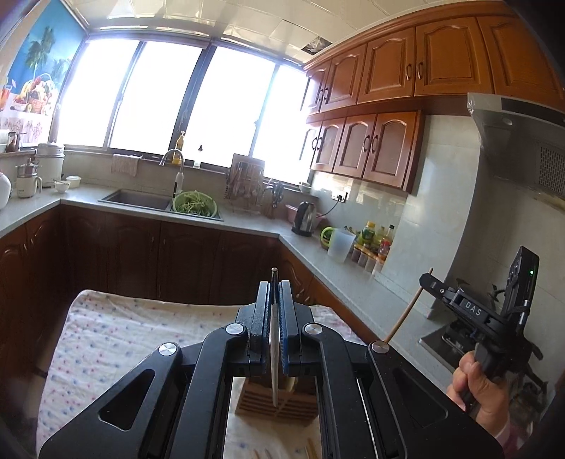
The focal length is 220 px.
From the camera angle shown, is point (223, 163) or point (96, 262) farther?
point (223, 163)

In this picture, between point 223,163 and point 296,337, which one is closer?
point 296,337

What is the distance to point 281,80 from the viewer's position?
1.731 m

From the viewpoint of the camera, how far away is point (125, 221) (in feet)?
3.342

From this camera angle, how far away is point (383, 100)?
33.47 inches

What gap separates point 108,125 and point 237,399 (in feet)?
6.831

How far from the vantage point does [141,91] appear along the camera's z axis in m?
1.355

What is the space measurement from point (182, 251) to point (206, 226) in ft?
0.694

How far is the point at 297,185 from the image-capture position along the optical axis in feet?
6.711

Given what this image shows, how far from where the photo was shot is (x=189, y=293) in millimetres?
1295

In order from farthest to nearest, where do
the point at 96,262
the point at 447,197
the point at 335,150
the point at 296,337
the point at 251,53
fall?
the point at 251,53
the point at 335,150
the point at 96,262
the point at 447,197
the point at 296,337

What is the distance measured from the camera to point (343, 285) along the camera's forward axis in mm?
848

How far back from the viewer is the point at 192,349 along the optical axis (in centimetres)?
6.5

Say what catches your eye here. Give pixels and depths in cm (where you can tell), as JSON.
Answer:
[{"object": "knife", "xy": [274, 357]}, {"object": "slotted wooden block", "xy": [261, 399], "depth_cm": 26.7}, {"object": "counter", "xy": [352, 282], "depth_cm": 89.5}, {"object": "chopstick", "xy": [409, 307]}, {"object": "range hood", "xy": [522, 141]}, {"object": "dotted cloth", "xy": [116, 335], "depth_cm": 35.3}]

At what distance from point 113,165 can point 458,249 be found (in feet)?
7.070

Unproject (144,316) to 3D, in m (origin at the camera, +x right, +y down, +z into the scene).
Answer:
(-0.315, 0.210, 0.447)

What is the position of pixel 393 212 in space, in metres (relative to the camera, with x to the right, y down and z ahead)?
(0.753, -0.118, 1.196)

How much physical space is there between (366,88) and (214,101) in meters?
1.271
